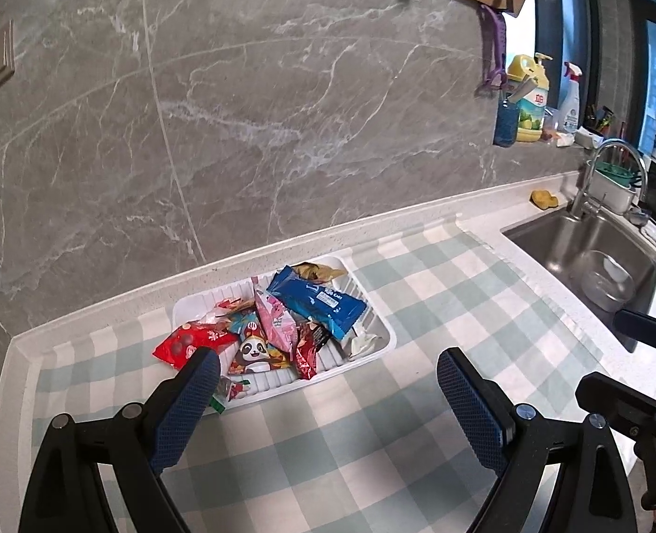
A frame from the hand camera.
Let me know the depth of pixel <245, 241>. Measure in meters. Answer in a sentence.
Pixel <245, 241> sits about 0.443m away.
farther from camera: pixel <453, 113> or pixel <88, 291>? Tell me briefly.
Pixel <453, 113>.
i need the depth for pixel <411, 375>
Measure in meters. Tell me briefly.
Somewhere near 0.340m.
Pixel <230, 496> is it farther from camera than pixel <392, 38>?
no
